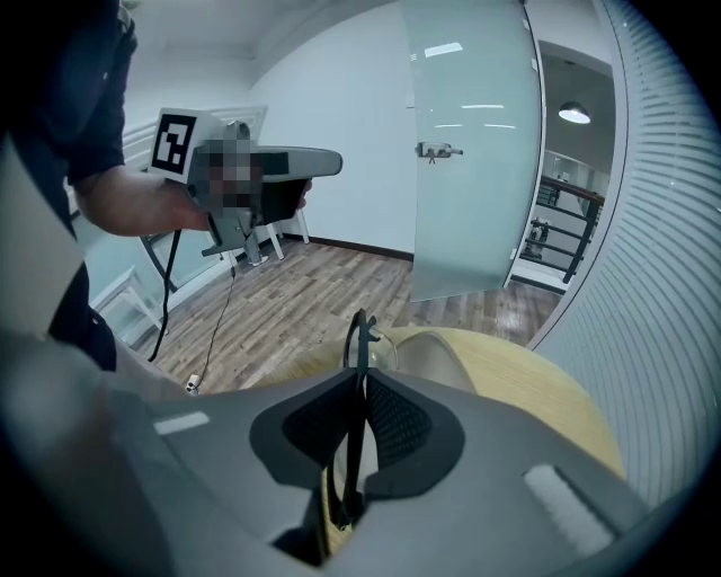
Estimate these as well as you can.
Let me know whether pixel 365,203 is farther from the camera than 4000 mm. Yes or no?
No
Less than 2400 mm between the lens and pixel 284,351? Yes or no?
Yes
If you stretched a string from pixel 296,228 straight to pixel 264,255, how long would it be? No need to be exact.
About 651 mm
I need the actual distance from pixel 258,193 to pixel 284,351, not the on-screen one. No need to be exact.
About 1099 mm
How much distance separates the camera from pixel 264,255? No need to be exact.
About 2298 mm
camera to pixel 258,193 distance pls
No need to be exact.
About 159 mm
